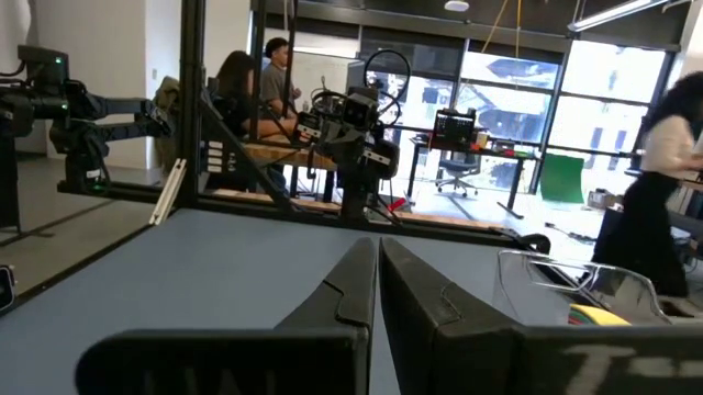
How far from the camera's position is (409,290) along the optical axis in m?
0.076

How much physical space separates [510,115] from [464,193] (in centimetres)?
104.3

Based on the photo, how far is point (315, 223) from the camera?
0.739m

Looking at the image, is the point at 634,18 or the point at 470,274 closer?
the point at 470,274

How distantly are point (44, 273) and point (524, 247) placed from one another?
31.48 inches

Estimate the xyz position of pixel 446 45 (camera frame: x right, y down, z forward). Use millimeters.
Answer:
(1041, -1642, 3874)

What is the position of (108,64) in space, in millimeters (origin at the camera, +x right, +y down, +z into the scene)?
(-2148, -1193, 3185)

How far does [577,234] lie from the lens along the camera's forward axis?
3.383 m

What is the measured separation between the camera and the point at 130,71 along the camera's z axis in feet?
10.517

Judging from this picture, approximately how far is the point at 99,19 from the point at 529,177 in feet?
14.612

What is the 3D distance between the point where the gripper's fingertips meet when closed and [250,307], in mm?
357

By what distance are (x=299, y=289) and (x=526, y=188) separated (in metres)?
4.062

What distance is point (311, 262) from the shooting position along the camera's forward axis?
0.560 metres

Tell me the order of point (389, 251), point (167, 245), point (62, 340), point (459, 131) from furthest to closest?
point (459, 131) > point (167, 245) > point (62, 340) > point (389, 251)

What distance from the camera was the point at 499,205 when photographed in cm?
372.1

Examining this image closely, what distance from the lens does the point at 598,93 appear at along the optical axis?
389.8 cm

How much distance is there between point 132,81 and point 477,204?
3.429 metres

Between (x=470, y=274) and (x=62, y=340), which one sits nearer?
(x=62, y=340)

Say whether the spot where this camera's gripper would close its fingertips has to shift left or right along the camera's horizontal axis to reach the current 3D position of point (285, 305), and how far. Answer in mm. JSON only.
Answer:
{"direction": "left", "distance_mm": 89}

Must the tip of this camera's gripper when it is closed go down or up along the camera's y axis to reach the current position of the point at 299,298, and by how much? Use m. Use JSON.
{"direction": "down", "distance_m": 0.108}

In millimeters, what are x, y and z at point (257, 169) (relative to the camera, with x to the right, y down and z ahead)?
(-188, -58, 739)

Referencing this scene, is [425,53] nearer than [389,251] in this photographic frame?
No

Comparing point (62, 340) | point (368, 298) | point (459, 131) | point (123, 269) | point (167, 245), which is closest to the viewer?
point (368, 298)

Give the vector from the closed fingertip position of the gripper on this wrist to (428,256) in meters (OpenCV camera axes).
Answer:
(0.129, 0.084, 0.527)

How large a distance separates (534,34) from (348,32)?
6.502ft

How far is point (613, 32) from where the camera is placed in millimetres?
3765

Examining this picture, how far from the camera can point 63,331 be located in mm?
345
